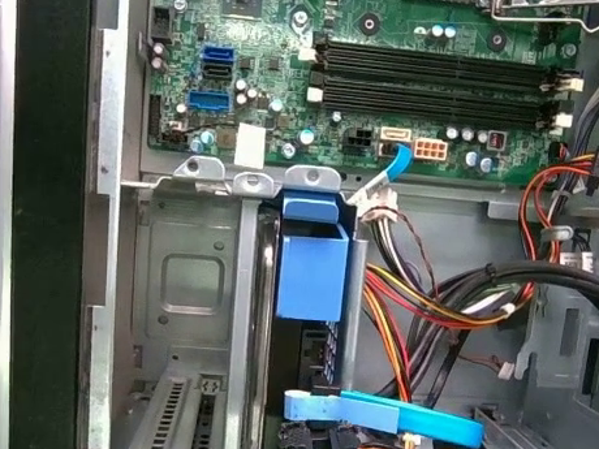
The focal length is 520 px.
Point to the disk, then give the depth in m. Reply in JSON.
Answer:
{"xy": [311, 277], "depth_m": 0.163}

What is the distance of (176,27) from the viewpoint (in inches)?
11.41

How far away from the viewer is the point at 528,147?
1.038 ft

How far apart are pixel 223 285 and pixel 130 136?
0.342 ft

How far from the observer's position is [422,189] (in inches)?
12.59

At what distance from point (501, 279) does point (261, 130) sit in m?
0.15

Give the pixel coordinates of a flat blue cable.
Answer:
(384, 414)

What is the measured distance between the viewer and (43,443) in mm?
139

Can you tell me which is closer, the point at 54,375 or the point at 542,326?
the point at 54,375

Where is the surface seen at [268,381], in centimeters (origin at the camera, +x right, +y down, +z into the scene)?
(-1.0, 5.3, 16.9)

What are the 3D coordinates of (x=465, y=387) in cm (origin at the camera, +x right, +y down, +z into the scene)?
(10.9, 10.7, 33.4)

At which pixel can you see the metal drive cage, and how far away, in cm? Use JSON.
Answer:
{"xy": [189, 283], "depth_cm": 31.2}

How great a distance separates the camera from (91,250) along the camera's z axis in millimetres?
144

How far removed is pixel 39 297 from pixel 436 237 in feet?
0.80

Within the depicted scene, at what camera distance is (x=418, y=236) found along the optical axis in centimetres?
32.3

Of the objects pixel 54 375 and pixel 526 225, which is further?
pixel 526 225

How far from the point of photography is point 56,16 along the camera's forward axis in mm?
134

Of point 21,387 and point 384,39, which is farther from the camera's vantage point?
point 384,39

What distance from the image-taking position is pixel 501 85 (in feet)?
1.00

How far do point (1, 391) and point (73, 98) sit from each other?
0.819 feet
